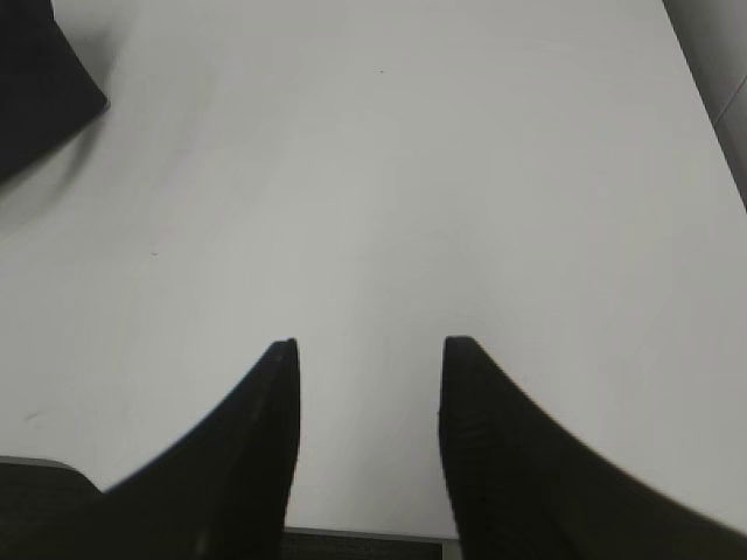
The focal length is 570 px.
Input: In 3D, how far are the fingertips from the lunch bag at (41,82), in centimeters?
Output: The gap between the jaw tips and the lunch bag at (41,82) is about 39.9 cm.
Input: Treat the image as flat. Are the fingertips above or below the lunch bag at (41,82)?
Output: In the image, the fingertips are below the lunch bag at (41,82).
